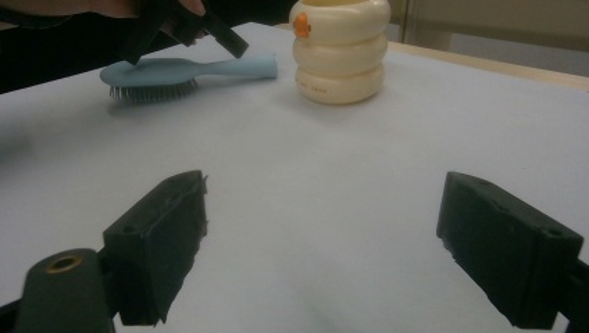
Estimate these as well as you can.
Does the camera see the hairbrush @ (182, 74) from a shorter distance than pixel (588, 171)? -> No.
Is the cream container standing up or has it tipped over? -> It is standing upright.
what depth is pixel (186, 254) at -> Roughly 3.2 inches.
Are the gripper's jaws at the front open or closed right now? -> The jaws are open.
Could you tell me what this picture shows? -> A pair of dark gripper jaws reaches over a pale tabletop with a light blue hairbrush and a cream ringed container on it, while a hand and another dark tool appear at the top left.
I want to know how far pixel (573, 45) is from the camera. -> Its depth is about 49.4 inches.
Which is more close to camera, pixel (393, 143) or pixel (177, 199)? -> Pixel (177, 199) is nearer.
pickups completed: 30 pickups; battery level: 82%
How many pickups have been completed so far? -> 30 pickups have been completed.
